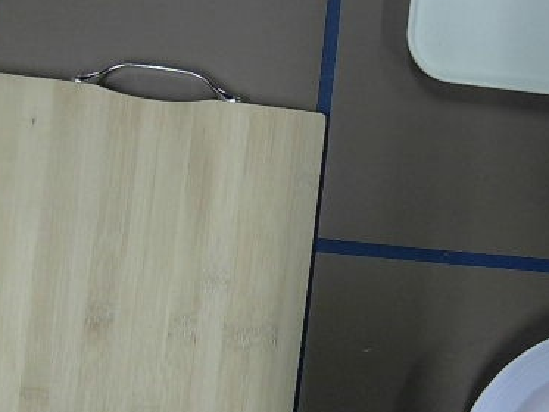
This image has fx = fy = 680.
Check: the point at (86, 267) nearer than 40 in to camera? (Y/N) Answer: Y.
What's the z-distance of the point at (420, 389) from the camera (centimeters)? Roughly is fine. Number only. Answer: 50
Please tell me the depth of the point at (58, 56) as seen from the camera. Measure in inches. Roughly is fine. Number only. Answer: 19
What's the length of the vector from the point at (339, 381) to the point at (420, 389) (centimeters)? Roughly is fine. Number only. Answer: 6
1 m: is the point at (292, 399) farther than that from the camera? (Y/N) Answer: N.
